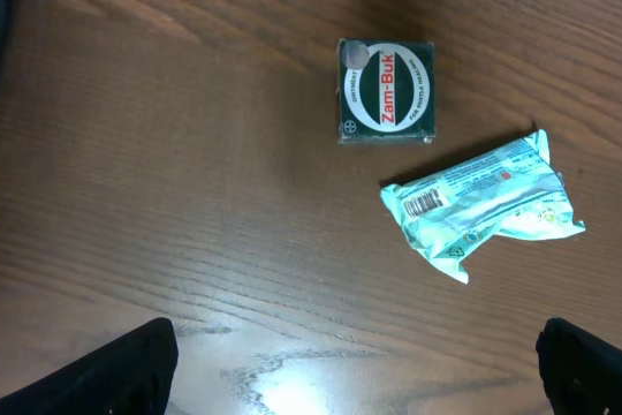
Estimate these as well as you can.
Which side of the frame, right or left, holds the barcode? Answer: Right
Compared with panning left, does panning the camera right carry less or more chance of the teal packet at (497,195) blocking the middle of the view? Answer: More
